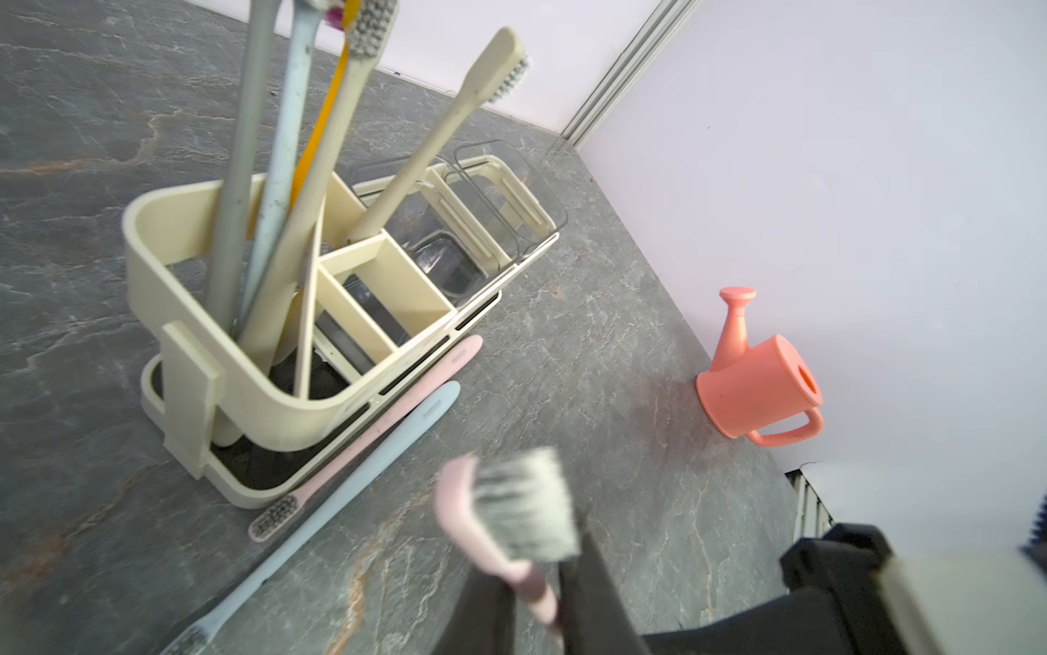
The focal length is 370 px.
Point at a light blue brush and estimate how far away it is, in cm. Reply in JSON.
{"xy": [420, 421], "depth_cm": 24.0}
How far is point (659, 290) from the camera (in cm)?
63.3
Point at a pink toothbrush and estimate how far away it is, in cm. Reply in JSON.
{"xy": [289, 506], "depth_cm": 17.3}
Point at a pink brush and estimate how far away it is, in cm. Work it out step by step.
Pixel: (518, 522)
Edges: (467, 556), (577, 532)
Span in pixels = √((577 − 467)² + (556 − 532)²) = 113 px
Actual span ≈ 2.0 cm
Depth = focal length × actual span ÷ span in pixels = 370 × 2.0 ÷ 113 = 6.5 cm
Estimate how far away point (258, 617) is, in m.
0.157
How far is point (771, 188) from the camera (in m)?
0.588
